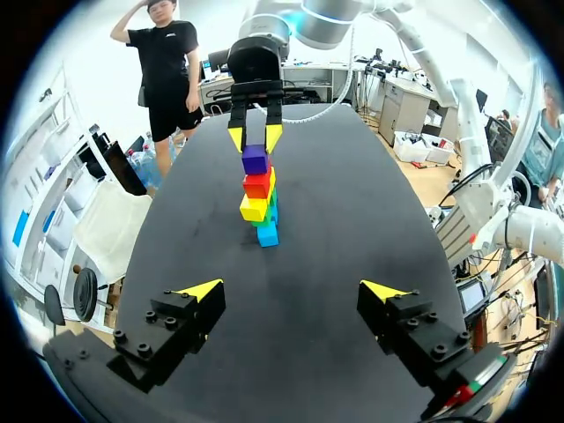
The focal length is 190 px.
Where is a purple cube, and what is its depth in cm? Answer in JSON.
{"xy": [256, 158], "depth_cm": 22.5}
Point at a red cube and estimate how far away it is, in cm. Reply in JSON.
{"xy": [256, 184], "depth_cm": 24.2}
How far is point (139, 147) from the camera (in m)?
1.583
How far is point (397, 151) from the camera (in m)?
1.674
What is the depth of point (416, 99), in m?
1.311
